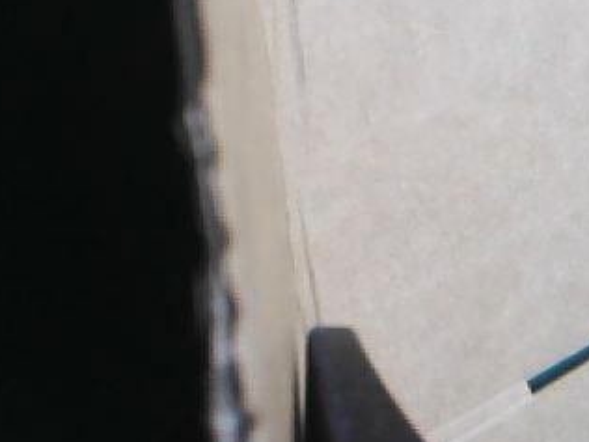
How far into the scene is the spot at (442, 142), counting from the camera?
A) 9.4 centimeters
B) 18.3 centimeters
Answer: B
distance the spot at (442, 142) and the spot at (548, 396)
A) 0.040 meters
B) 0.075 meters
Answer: B
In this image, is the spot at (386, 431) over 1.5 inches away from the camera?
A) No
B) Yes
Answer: B
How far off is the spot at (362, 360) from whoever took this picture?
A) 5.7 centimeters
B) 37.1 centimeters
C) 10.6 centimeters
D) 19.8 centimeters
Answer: C
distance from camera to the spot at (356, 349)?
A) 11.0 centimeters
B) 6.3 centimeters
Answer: A
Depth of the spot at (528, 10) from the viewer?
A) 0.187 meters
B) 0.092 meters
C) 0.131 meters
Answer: A
